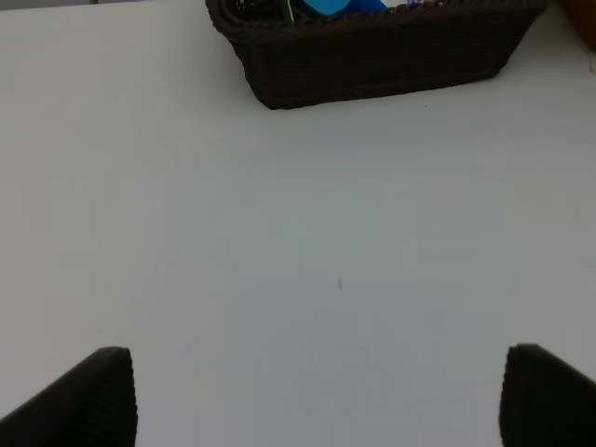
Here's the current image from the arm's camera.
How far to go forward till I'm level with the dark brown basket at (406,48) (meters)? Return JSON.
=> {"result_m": 0.406}
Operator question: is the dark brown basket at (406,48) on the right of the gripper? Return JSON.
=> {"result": true}
